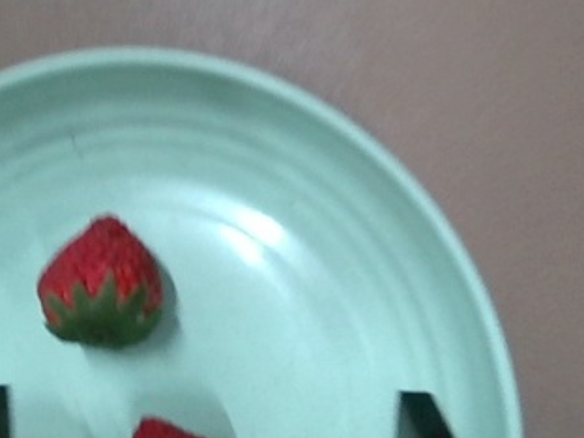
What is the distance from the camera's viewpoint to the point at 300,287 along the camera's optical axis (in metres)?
0.203

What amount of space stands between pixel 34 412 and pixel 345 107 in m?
0.124

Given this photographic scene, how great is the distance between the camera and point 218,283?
0.672 ft

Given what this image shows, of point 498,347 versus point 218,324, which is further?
point 218,324

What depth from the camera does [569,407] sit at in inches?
7.96

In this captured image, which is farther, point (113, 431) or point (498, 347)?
point (113, 431)

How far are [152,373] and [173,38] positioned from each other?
0.326 ft

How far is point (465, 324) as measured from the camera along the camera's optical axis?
7.39 inches

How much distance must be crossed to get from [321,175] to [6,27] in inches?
4.43

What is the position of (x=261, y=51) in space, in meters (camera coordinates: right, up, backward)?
(-0.010, 0.051, -0.215)

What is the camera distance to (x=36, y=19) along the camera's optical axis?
22.1 centimetres

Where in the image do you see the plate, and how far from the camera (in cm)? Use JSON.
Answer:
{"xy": [394, 251], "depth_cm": 19.5}

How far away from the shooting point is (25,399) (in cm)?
20.5

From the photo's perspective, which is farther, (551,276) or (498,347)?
(551,276)

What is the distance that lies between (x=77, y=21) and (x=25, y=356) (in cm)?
10.3

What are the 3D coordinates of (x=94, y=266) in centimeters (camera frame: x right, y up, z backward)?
(-5.0, -1.2, -18.3)

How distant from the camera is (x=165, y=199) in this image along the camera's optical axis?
0.206m

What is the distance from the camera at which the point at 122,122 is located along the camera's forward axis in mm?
203
